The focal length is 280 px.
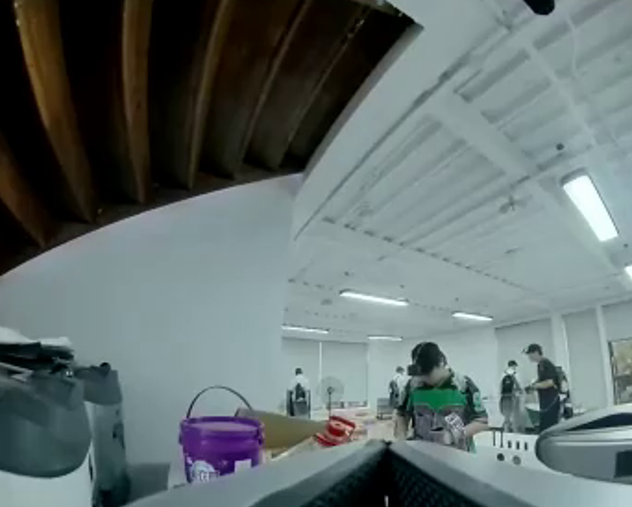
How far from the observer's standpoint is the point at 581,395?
2609mm

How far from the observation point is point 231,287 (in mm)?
1613

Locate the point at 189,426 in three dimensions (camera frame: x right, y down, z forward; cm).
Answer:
(-24.1, 29.5, 43.8)

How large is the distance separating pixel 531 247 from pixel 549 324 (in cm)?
191.4

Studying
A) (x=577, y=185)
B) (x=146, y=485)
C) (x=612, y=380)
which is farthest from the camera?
(x=612, y=380)

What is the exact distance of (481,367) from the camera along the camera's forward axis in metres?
3.870

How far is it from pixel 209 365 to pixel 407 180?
1.884m

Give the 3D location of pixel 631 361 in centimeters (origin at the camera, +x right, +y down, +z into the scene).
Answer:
(447.9, 138.1, 222.7)

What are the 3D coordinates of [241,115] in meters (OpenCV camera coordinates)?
(-0.363, -0.648, 1.314)

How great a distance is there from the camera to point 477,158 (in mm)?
1784

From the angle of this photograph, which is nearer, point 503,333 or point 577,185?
point 577,185

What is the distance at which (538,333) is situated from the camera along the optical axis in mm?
3389

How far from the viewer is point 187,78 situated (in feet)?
3.201

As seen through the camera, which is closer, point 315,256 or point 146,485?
point 146,485

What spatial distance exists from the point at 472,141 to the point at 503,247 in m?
1.823

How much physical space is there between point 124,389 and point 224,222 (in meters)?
1.037

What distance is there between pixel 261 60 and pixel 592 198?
6.757ft

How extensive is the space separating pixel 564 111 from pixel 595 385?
398.9 centimetres

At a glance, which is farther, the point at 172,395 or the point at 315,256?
the point at 315,256

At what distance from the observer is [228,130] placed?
1409mm

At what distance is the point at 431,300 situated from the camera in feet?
13.834

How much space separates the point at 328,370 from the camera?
5.129m

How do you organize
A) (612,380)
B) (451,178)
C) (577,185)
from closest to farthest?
(577,185)
(451,178)
(612,380)
